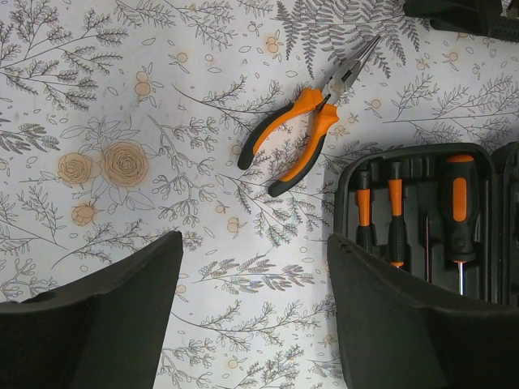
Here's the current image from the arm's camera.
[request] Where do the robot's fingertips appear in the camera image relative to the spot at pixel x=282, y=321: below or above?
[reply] above
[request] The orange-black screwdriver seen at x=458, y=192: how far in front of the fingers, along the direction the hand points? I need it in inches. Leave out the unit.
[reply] 3.8
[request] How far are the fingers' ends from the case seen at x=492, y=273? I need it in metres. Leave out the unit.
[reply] 0.264
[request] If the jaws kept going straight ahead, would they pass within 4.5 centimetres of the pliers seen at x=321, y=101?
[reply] no
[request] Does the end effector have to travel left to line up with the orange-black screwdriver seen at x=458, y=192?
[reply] no
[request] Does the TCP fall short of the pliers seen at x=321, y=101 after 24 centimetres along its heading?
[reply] no
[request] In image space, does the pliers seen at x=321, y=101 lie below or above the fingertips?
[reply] above
